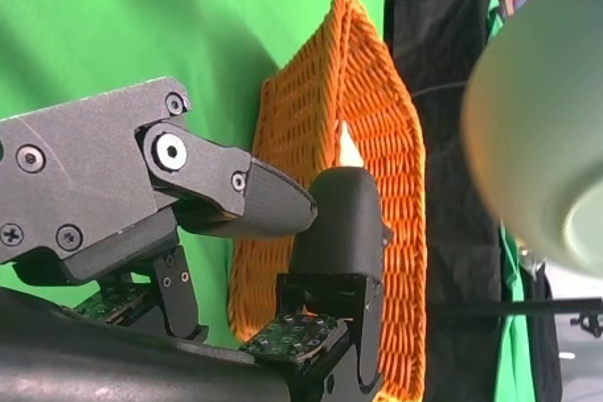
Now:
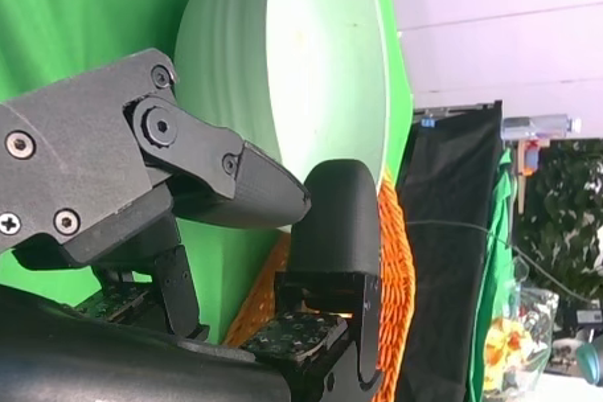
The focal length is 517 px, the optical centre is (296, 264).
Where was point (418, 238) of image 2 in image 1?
[421, 110]
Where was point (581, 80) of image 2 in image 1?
out of view
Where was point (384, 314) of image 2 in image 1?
[400, 179]
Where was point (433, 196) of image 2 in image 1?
[425, 63]
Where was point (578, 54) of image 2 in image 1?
out of view
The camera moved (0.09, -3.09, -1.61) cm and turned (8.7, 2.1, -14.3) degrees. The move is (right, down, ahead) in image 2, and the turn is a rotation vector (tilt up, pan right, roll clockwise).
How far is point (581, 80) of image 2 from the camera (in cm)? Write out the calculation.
Same point in image 1: out of view, so can't triangulate
Depth ≈ 241.8 cm
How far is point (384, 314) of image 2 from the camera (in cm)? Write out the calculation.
Same point in image 1: (400, 179)
Lens distortion: small
Corrected for the turn = (400, 179) rotated by (-8.7, -2.1, 14.3) degrees = (387, 283)
Shift in y = 283 - 314 = -31 px
Pixels from centre = 283 - 264 = 19 px
Depth = (focal length × move down - pixels from centre × move ahead) / shift = (517 × (-3.09) - 19 × (-1.61)) / (-31) = (-1597.53 - (-30.59)) / (-31) = -1566.94 / (-31) = 50.5 cm
